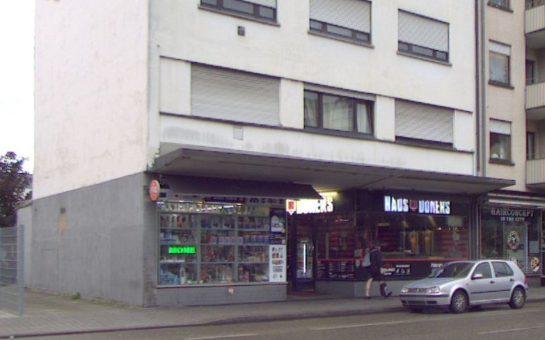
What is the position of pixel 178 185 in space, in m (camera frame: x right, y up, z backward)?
(-2.42, -0.41, -17.76)

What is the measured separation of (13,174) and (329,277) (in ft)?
82.9

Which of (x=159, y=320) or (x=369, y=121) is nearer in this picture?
(x=159, y=320)

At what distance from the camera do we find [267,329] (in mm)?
13241

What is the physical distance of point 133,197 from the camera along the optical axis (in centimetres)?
1831

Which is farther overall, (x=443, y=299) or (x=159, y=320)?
(x=443, y=299)

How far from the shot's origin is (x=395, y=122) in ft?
76.6

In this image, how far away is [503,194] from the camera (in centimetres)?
2592

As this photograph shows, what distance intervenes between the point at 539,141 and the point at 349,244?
360 inches

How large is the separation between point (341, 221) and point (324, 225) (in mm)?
1248

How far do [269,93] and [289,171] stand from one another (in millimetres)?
2304

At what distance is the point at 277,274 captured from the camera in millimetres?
20270

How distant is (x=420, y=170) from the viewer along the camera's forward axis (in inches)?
845

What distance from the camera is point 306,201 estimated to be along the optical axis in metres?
23.3

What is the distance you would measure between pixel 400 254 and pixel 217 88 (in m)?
8.57

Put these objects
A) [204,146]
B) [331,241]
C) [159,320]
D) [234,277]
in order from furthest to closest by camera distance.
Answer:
[331,241] > [234,277] > [204,146] > [159,320]

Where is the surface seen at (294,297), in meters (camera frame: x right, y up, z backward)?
(0.62, -3.53, -19.48)

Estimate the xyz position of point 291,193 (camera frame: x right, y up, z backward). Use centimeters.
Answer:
(56, -65, -1966)

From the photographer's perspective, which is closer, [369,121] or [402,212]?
[369,121]

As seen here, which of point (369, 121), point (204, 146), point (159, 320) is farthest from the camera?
point (369, 121)

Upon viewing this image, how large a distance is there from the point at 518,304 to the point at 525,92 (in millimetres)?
11132

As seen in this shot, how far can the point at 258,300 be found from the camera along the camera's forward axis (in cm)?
1856

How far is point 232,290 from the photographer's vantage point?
19400 millimetres
